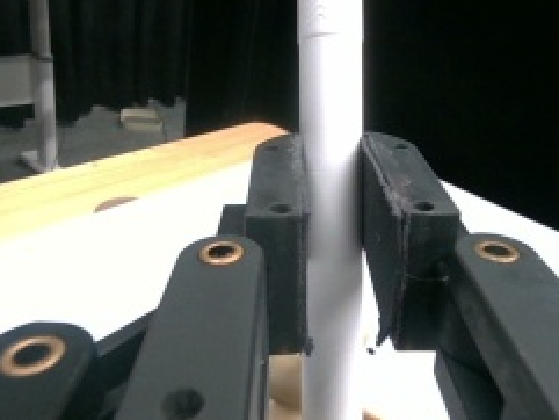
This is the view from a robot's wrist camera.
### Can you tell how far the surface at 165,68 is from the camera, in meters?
2.076

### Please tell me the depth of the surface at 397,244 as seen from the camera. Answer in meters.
0.083

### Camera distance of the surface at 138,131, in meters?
1.948

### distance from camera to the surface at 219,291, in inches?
2.7

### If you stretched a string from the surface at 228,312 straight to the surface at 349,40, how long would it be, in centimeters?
7.1

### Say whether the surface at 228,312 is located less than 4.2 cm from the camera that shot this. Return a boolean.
false

